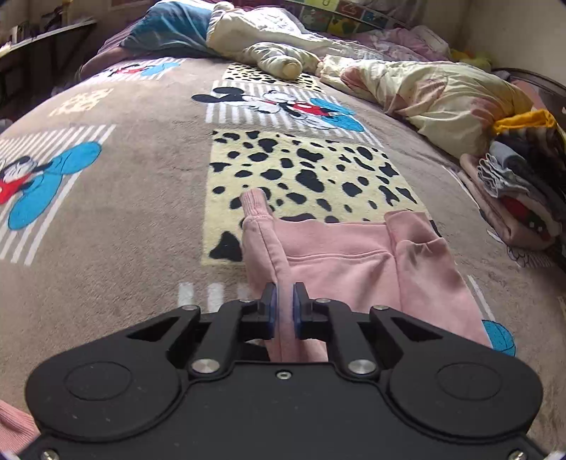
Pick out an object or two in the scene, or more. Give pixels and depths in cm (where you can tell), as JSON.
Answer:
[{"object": "rumpled cream quilt", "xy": [431, 92], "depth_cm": 53.8}, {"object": "pink sweatshirt", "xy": [339, 255], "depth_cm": 23.3}, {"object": "ribbed cuff", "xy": [255, 203]}, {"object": "patterned bed blanket", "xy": [141, 184], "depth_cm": 26.8}]

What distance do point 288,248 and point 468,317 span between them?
0.190 meters

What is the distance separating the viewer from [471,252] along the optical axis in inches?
12.13

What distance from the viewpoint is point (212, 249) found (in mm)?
227

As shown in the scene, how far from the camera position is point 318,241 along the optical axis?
243mm

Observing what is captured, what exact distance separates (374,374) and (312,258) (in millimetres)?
169

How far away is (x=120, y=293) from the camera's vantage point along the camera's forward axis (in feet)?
0.576

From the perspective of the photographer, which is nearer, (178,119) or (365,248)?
(365,248)

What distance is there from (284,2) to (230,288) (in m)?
1.502

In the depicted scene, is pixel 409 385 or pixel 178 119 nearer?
pixel 409 385

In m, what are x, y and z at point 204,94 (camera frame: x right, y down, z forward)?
(-0.174, -0.294, 0.507)

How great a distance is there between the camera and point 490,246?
1.087ft

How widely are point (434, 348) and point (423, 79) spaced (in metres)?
0.747

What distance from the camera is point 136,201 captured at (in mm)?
248

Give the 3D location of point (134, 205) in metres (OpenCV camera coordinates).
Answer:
(-0.156, -0.024, 0.244)

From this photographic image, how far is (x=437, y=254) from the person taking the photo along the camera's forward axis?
0.795 ft

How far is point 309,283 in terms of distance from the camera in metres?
0.196
